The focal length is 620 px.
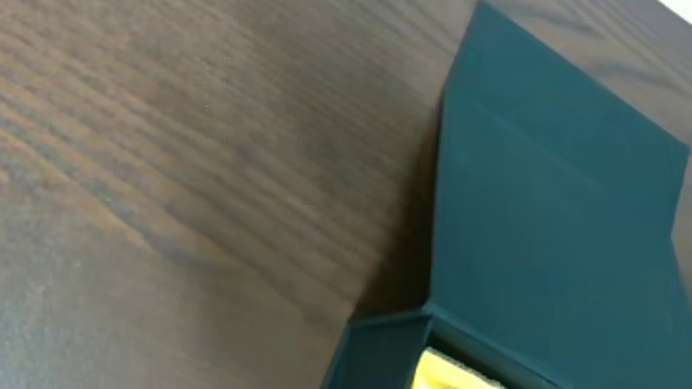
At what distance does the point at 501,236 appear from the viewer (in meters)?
0.333

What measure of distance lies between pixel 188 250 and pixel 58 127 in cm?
8.8

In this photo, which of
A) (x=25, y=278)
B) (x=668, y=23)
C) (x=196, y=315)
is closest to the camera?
(x=25, y=278)

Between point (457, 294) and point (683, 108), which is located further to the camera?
point (683, 108)

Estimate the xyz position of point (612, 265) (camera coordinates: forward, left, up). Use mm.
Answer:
(382, -159, -43)

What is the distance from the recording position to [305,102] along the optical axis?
361mm

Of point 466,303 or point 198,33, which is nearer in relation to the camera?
point 466,303

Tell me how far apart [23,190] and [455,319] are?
0.209 meters

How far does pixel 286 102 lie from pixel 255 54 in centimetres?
3.2

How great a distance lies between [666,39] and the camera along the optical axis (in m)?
0.508

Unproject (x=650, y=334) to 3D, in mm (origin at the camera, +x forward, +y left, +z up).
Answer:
(357, -171, -79)

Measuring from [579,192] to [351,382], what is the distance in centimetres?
21.4

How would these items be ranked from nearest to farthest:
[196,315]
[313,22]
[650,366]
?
[196,315] → [650,366] → [313,22]

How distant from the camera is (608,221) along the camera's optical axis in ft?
1.368

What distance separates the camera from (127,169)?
1.014 ft

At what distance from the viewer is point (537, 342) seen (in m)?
0.296

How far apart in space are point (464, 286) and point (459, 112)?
142mm

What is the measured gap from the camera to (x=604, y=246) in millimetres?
392

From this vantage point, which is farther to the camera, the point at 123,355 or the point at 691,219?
the point at 691,219

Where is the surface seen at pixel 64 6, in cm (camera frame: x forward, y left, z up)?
(31.7, 14.5, 9.6)

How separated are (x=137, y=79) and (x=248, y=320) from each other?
0.138 m

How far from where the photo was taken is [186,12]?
345mm

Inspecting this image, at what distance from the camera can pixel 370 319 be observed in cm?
31.9
